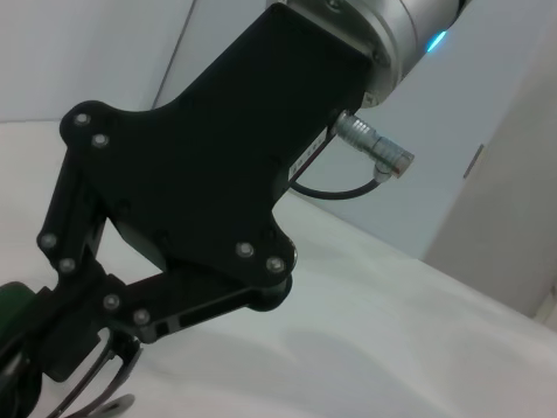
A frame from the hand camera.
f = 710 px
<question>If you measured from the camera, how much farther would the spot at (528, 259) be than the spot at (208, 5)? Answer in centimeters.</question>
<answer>92.9</answer>
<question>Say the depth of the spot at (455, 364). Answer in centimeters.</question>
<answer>60.3</answer>
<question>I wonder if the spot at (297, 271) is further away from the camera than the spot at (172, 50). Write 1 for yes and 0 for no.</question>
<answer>0</answer>
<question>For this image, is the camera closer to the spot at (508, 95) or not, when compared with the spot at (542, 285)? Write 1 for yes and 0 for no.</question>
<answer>1</answer>
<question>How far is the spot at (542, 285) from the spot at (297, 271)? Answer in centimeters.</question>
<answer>139.1</answer>
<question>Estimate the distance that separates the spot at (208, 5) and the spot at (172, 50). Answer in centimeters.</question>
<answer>7.4</answer>
